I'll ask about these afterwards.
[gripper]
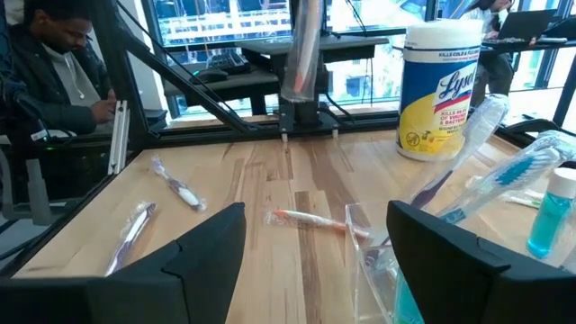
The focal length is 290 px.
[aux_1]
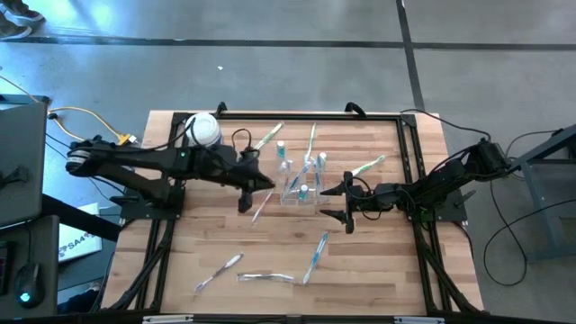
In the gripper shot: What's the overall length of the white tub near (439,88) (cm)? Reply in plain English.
Based on the photo, the length of the white tub near (439,88) is estimated at 21.3 centimeters.
